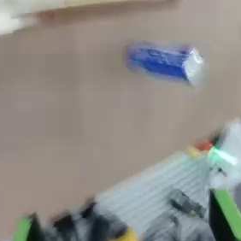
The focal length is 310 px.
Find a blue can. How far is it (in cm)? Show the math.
Position in the image: (166, 63)
Edges: (161, 76), (169, 47)
Apparent size = √((169 - 161)² + (76 - 47)²) = 30 px
Actual size ≈ 4.7 cm
Depth = focal length · actual size / apparent size = 310 · 4.7 / 30 = 48.6 cm
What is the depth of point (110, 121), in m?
0.548
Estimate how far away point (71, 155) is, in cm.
51.8
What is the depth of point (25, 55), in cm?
41.5
